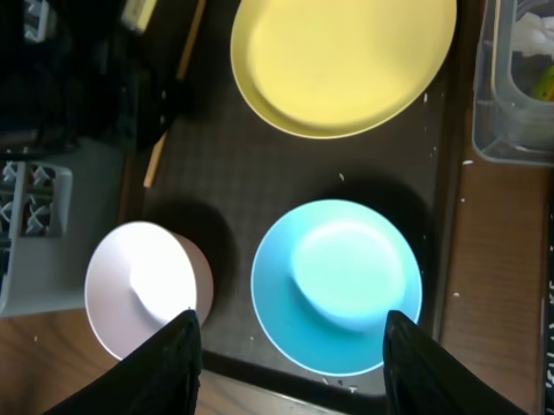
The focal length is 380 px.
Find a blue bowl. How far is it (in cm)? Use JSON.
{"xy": [335, 269], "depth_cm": 30.3}
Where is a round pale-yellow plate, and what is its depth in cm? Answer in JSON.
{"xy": [338, 59], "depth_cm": 31.6}
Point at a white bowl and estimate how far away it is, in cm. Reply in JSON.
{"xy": [148, 277], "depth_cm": 36.1}
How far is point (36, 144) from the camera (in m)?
0.241
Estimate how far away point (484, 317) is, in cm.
26.8
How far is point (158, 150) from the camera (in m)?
0.375
